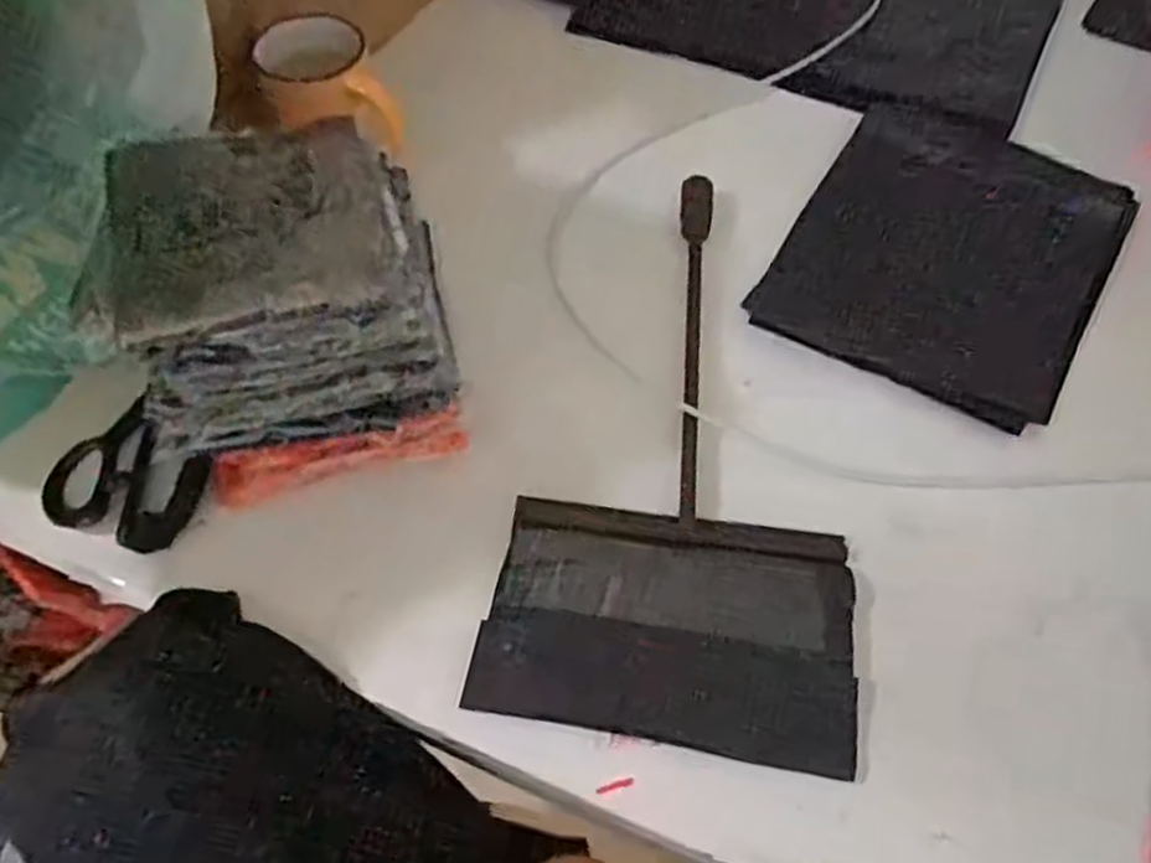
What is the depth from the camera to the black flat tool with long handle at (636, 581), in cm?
54.5
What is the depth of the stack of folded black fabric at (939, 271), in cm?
62.9
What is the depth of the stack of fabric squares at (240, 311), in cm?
48.4
